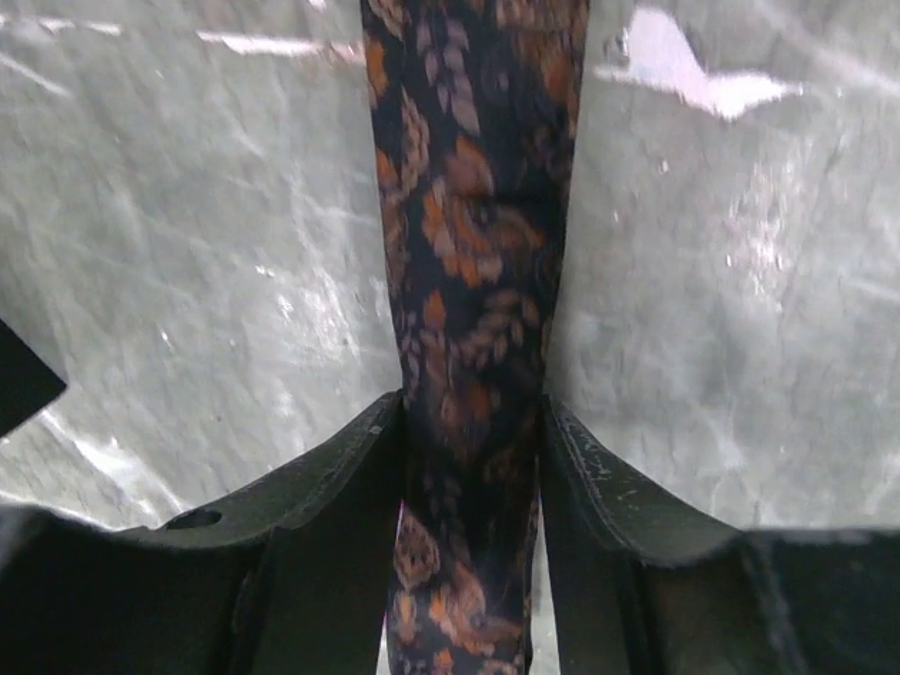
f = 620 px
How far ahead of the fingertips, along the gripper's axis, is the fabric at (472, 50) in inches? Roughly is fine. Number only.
1

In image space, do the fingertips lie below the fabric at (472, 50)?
yes

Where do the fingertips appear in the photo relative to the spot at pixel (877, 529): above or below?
above

